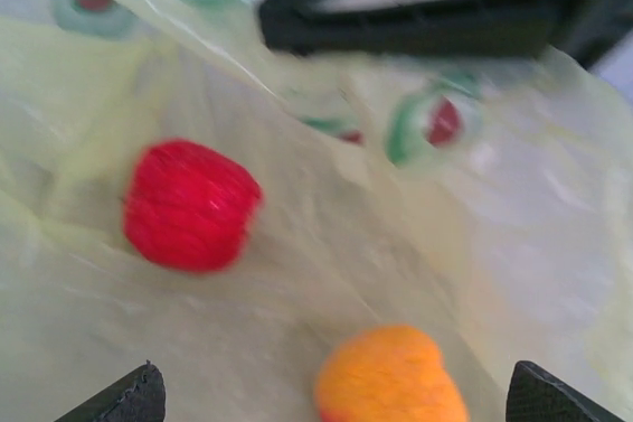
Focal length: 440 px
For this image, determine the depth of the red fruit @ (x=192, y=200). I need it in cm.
20.0 cm
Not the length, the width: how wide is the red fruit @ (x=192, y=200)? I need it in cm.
5.6 cm
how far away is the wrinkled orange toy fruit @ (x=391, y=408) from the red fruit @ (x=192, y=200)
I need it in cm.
12.5 cm
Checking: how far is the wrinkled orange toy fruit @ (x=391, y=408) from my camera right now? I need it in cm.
17.9 cm
